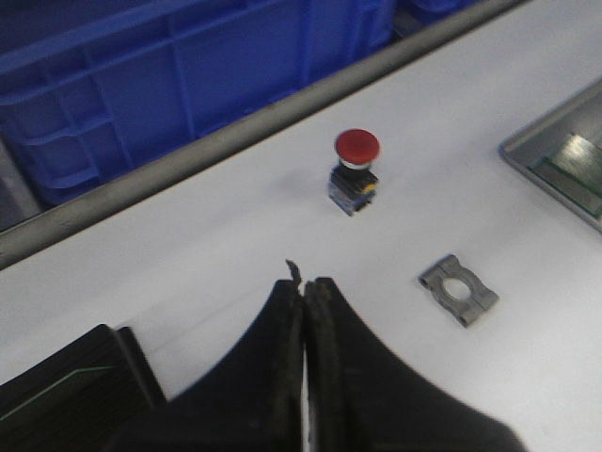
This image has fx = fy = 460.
What depth would a depth sensor at the camera report for the surface at column 331, row 381? Roughly is fine. Don't use digits. seventy millimetres
Depth ordering question: the surface at column 392, row 126 in front of the surface at column 92, row 141 relative to the camera? Write 1 for yes and 0 for no. 0
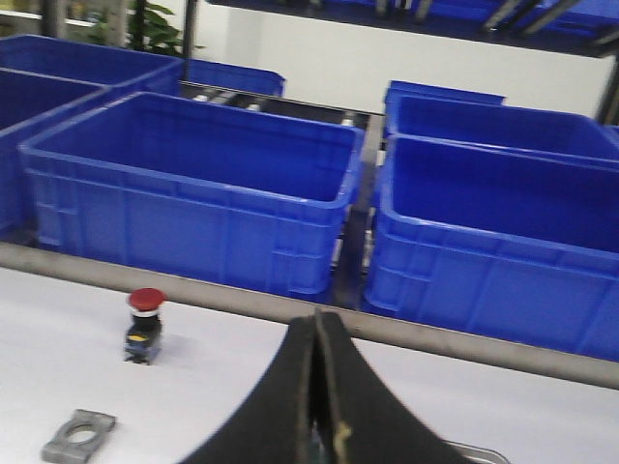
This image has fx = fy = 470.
What depth would a depth sensor at the camera report for the surface at column 253, row 98? Roughly is fine. Don't use digits. one thousand three hundred fifty-five millimetres
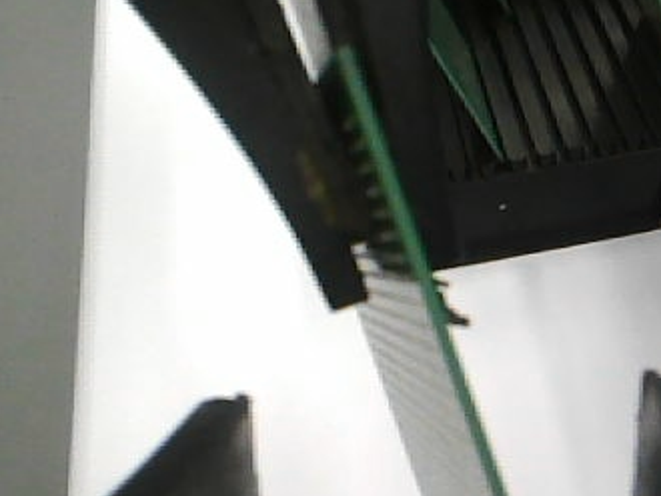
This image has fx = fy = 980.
What depth would a depth sensor at the camera report for the surface at column 169, row 485? Roughly is fine. Don't use digits. ninety-five millimetres
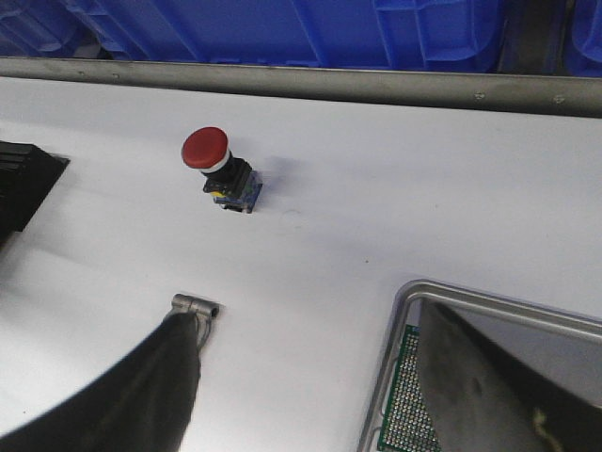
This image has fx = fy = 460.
What depth would a depth sensor at the camera report for the surface at column 332, row 324? Roughly is fine. Don't use digits. three hundred twenty millimetres
